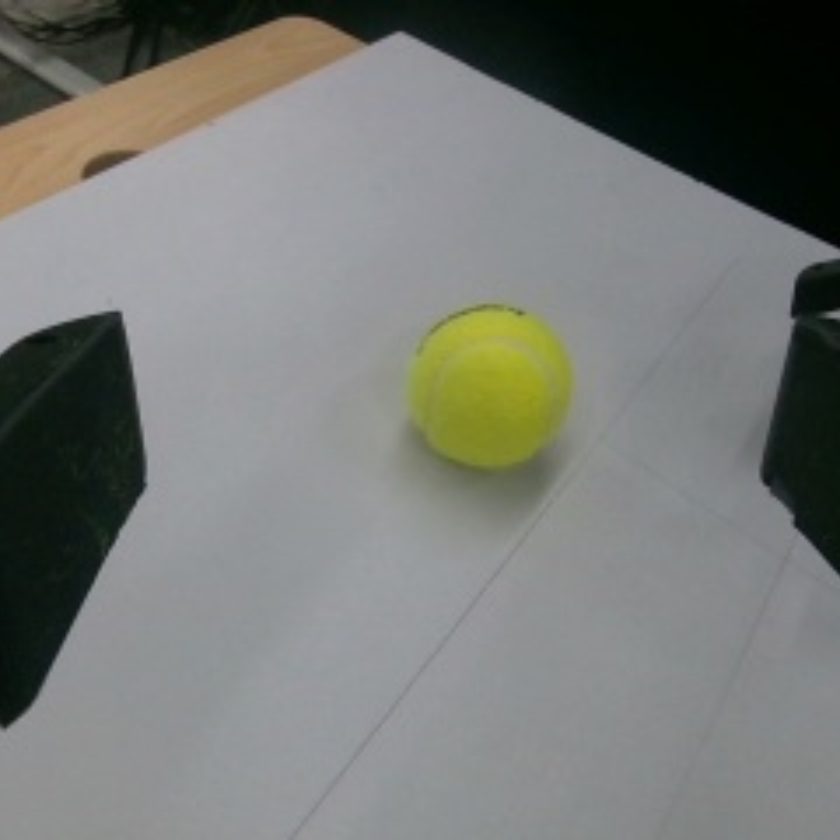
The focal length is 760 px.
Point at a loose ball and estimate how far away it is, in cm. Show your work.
Pixel: (491, 386)
Opposite edges: (407, 388), (572, 388)
Span in pixels = 572 - 407 = 165 px
Real span ≈ 6.5 cm
Distance from the camera = focal length · real span / span in pixels = 760 · 6.5 / 165 = 29.9 cm
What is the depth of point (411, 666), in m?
0.267
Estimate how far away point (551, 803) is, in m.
0.244
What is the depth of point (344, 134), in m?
0.484
